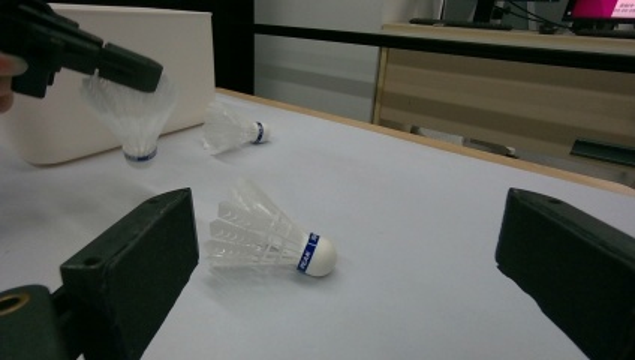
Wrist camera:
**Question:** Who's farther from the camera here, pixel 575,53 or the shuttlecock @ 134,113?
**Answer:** pixel 575,53

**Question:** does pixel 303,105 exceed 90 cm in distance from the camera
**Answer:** yes

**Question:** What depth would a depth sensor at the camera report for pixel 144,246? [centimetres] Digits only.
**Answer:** 7.0

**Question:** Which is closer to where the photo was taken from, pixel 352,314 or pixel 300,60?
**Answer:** pixel 352,314

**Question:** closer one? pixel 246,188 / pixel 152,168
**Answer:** pixel 246,188

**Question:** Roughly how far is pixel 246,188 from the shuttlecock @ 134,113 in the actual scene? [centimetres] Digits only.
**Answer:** 11.4

